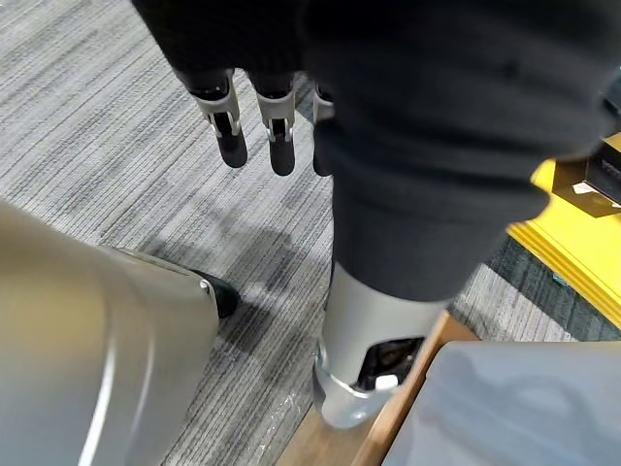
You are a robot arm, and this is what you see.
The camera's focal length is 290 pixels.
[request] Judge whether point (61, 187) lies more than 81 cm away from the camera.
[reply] no
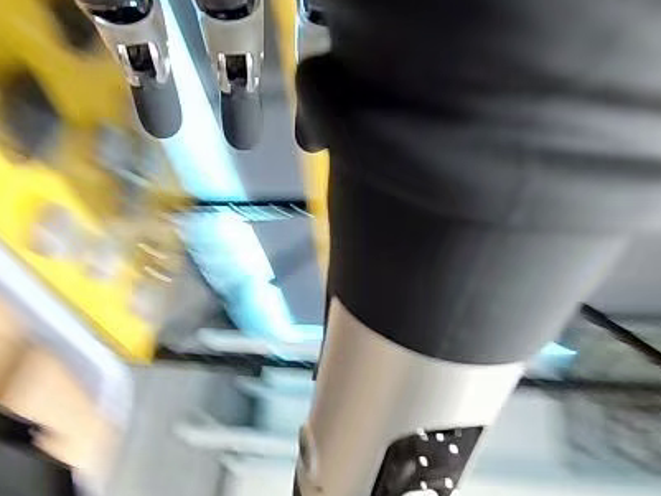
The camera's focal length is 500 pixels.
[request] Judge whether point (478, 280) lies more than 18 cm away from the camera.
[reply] no
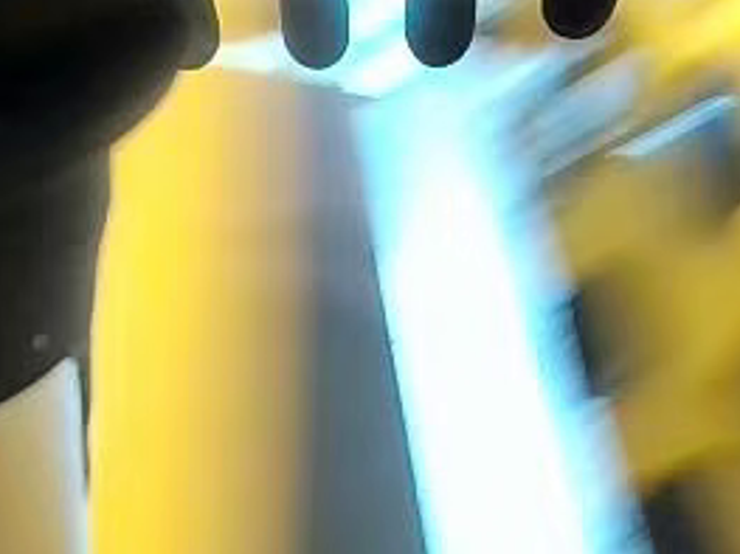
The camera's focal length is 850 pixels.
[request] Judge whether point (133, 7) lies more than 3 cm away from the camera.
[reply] yes
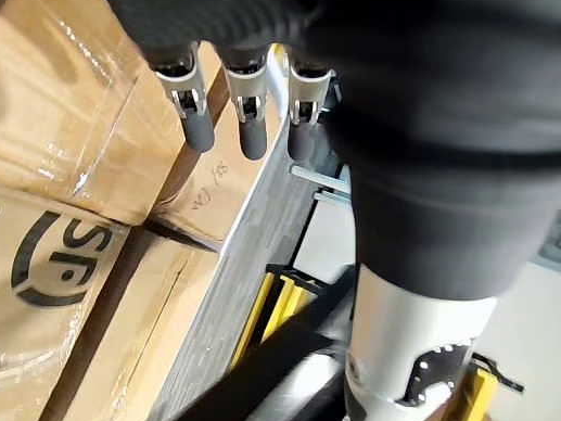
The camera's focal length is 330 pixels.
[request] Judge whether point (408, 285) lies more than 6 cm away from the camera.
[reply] yes
